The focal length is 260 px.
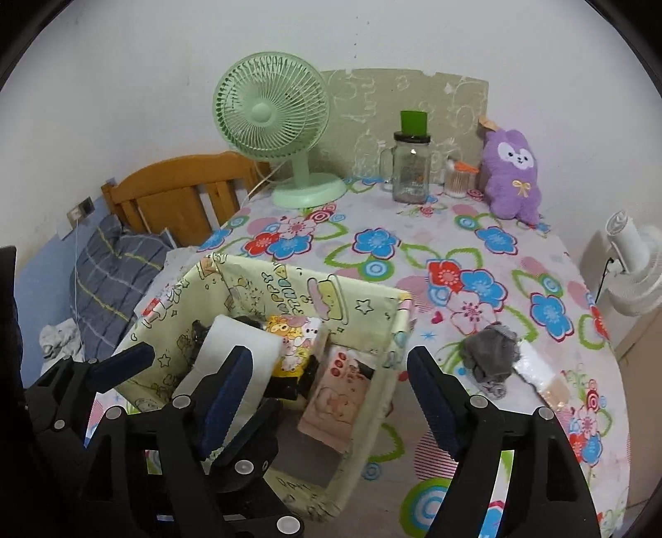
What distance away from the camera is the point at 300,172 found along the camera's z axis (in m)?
0.516

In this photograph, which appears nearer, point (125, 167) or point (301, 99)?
point (301, 99)

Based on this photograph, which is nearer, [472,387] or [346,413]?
[346,413]

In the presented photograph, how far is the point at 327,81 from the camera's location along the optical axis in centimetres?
45.6

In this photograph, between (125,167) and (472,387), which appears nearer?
(472,387)

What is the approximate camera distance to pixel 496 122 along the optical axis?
0.403 meters

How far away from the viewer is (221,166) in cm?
64.1

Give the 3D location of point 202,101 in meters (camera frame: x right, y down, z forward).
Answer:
(-0.365, -0.527, 0.528)

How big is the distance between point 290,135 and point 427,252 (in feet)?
0.967

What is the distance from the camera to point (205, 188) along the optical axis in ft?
2.428

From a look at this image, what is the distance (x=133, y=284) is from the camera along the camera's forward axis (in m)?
0.684

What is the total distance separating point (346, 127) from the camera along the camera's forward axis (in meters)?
0.529

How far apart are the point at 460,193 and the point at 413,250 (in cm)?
25.6

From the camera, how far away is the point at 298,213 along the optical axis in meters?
0.489

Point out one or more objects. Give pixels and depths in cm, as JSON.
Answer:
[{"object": "yellow fabric bin", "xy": [364, 306], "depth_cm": 18.9}, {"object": "crumpled grey cloth", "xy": [490, 352], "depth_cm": 18.9}]

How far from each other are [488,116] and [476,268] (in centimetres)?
39.8

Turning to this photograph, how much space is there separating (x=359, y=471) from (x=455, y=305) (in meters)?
0.238

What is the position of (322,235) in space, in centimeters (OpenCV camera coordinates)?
(-1.1, -7.9, 41.8)
